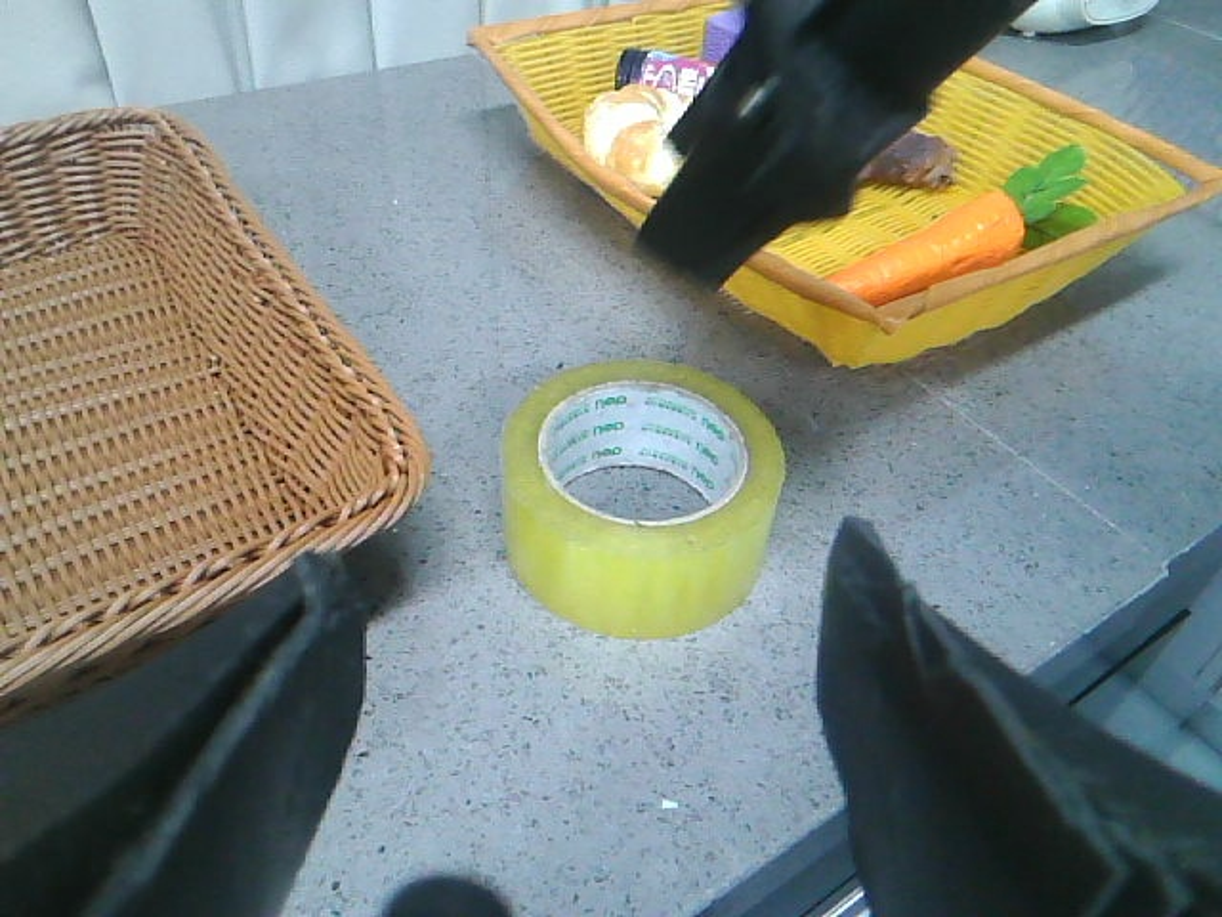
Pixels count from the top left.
Does the tape miss out on being the less distant of it and the carrot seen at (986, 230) from the lens? -> no
If you packed items into a bag while scanning the picture left to right, would the carrot go in after the tape? -> yes
In a horizontally flipped, selfie-style version of this photo, is the brown wicker basket seen at (201, 430) on the right or left? -> right
Would the carrot need a longer hook than the tape to pull it in to the camera? -> yes
A person stands opposite the camera, facing it. Is 'reach right from the tape' the right advice for getting the carrot? -> no
If this picture were rotated 90 degrees clockwise, which of the tape or the carrot would be further left? -> the tape
